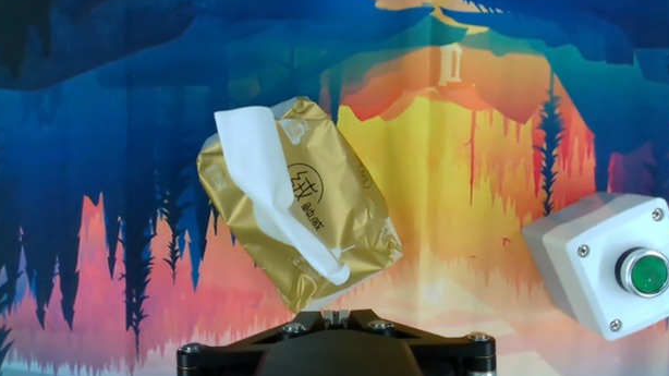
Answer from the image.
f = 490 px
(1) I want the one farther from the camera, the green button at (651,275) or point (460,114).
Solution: point (460,114)
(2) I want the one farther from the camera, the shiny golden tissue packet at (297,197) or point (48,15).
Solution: point (48,15)
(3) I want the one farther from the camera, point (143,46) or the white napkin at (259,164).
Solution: point (143,46)
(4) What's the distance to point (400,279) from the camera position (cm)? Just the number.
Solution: 37.2
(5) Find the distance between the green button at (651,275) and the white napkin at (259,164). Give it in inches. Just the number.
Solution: 9.5
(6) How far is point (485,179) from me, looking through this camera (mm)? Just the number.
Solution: 370
